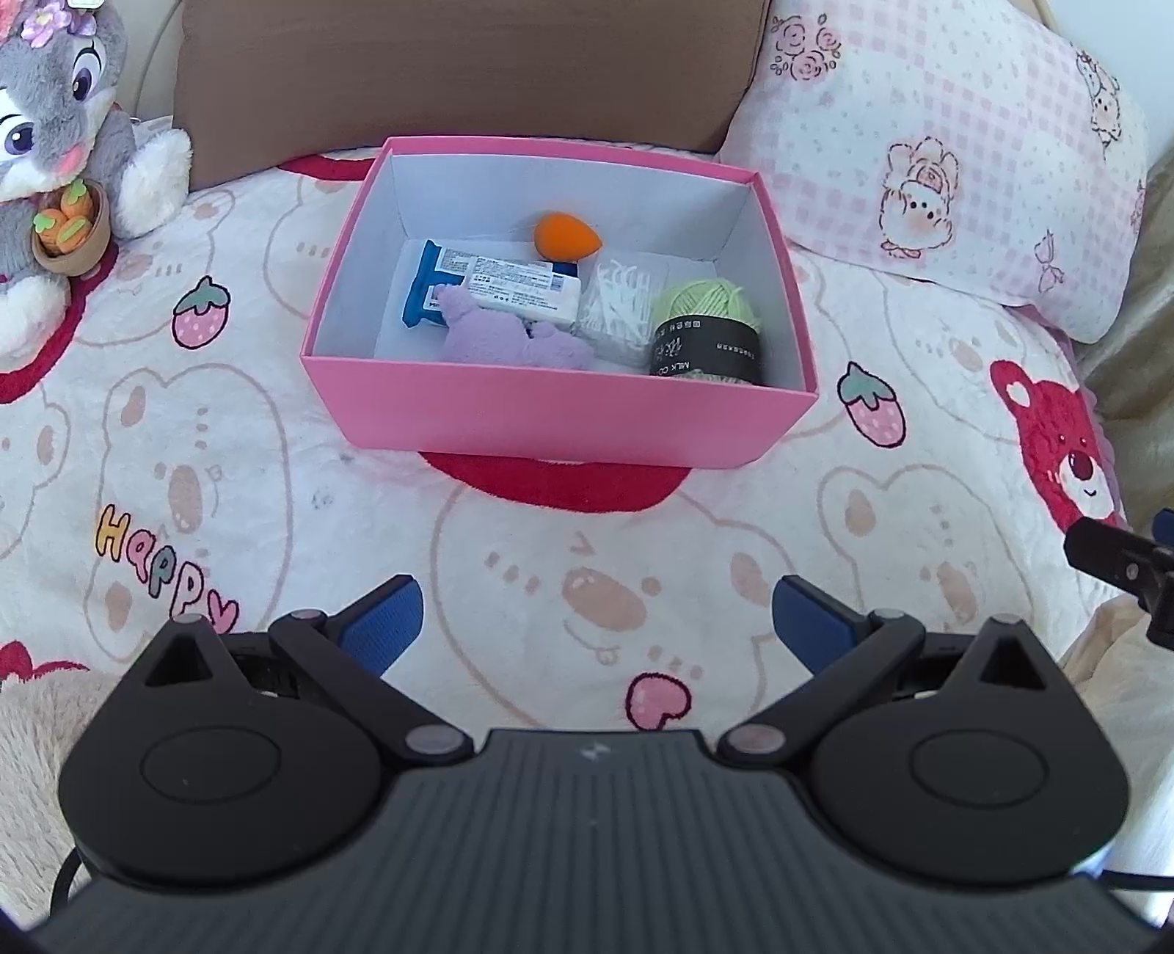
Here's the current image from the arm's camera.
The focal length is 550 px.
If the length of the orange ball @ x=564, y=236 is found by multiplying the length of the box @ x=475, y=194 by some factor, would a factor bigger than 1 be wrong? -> yes
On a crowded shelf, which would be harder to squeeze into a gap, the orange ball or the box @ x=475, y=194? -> the box
